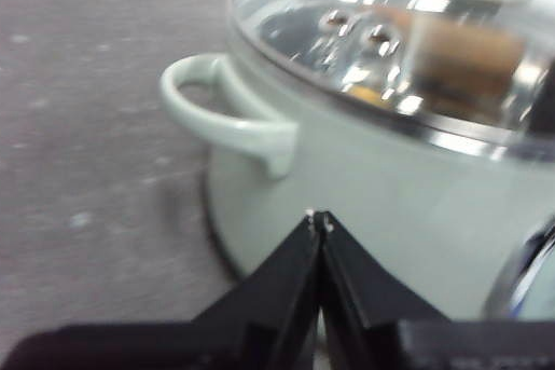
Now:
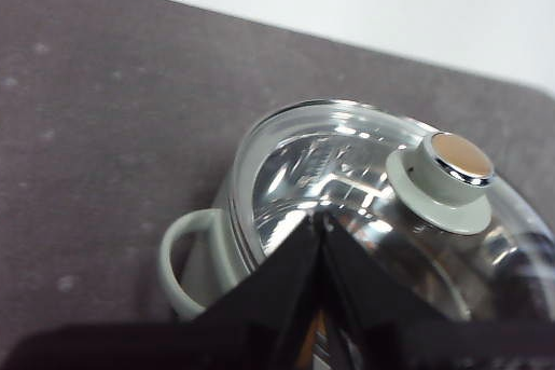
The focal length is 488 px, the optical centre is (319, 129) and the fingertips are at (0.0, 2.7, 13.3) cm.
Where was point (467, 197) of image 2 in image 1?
out of view
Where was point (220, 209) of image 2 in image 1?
[225, 53]
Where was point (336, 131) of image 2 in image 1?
[341, 0]
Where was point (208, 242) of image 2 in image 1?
[221, 89]
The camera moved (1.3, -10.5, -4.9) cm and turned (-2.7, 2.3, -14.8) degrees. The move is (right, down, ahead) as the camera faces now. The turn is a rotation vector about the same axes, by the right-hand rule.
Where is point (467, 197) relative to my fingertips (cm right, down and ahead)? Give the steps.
Same point in image 1: out of view, so can't triangulate
Depth: about 27.3 cm
Right of the camera = (x - centre x) * depth / focal length = (467 - 319) * 27.3 / 488 = 8.3 cm
Down from the camera = (y - centre y) * depth / focal length = (197 - 129) * 27.3 / 488 = 3.8 cm
Offset = (right, down, depth) - fingertips = (8.3, 3.8, 27.3) - (0.0, 2.7, 13.3) = (8.3, 1.1, 14.0) cm
Would closing now pinch that exact spot? no
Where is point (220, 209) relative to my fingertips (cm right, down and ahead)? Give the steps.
Same point in image 1: (225, 53)
Lens distortion: small
Without the rotation = (225, 53) rotated by (2.7, -2.3, 14.8) degrees = (230, 4)
Disparity in y = 4 - 209 = -205 px
Pixels from centre = 4 - 129 = -125 px
Depth = (focal length * move down - pixels from centre * move ahead) / disparity = (488 * (-10.5) - (-125) * (-4.9)) / (-205) = (-5124 - 612.5) / (-205) = -5736.5 / (-205) = 28.0 cm
Right of the camera = (x - centre x) * depth / focal length = (220 - 319) * 28.0 / 488 = -5.7 cm
Down from the camera = (y - centre y) * depth / focal length = (209 - 129) * 28.0 / 488 = 4.6 cm
Offset = (right, down, depth) - fingertips = (-5.7, 4.6, 28.0) - (0.0, 2.7, 13.3) = (-5.7, 1.9, 14.7) cm
Would closing now pinch that exact spot? no
